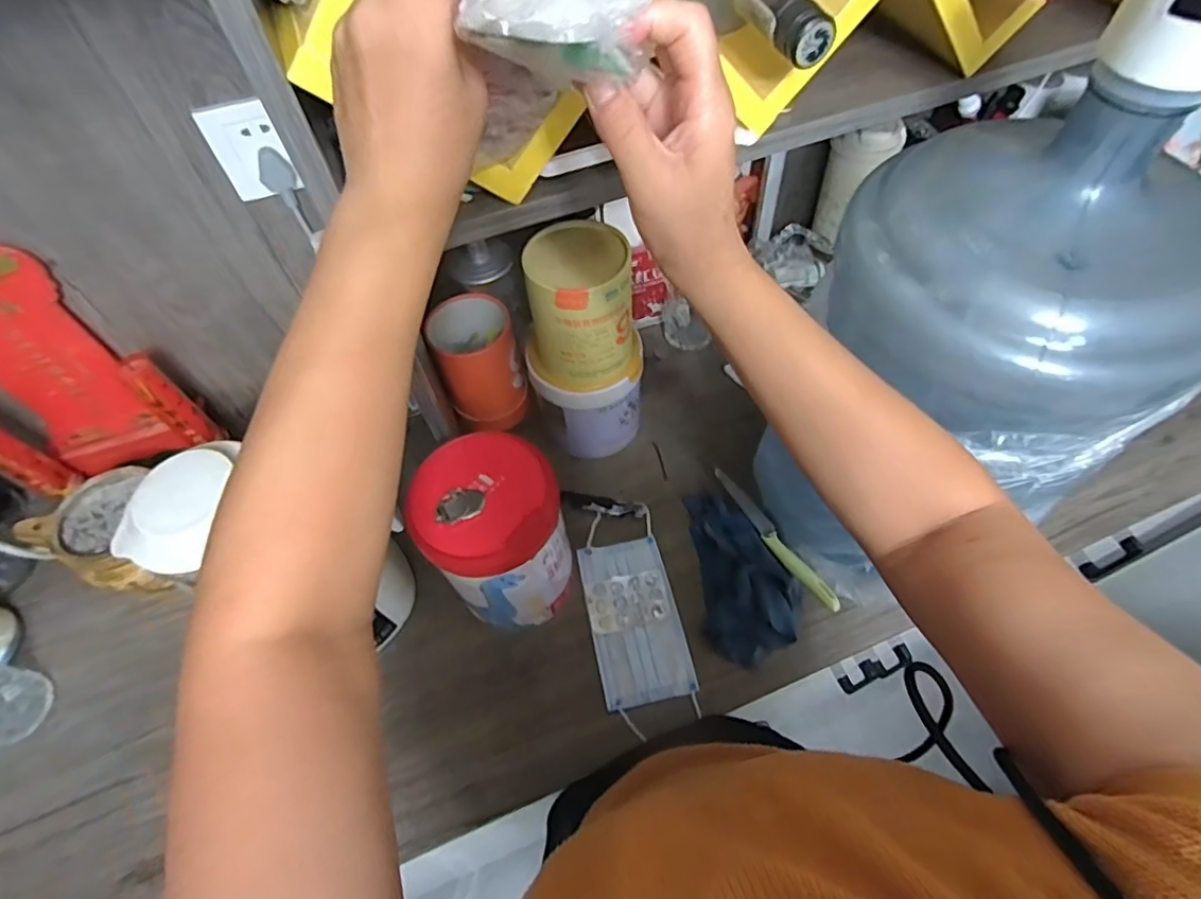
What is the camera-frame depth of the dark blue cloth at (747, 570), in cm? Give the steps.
Edge pixels: (720, 492), (747, 668)
Physical span across the line of sight ~ 18.8 cm
Apparent span = sqrt((747 - 720)**2 + (668 - 492)**2) = 178 px
Focal length ~ 600 px
Depth = focal length * physical span / apparent span = 600 * 18.8 / 178 = 63.4 cm
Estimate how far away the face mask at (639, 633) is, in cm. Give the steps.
Edge pixels: (595, 501), (644, 739)
Physical span across the line of sight ~ 25.6 cm
Apparent span = sqrt((644 - 595)**2 + (739 - 501)**2) = 243 px
Depth = focal length * physical span / apparent span = 600 * 25.6 / 243 = 63.2 cm
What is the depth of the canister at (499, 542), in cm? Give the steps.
Edge pixels: (493, 431), (494, 626)
Physical span across the line of sight ~ 18.9 cm
Apparent span = sqrt((494 - 493)**2 + (626 - 431)**2) = 195 px
Depth = focal length * physical span / apparent span = 600 * 18.9 / 195 = 58.2 cm
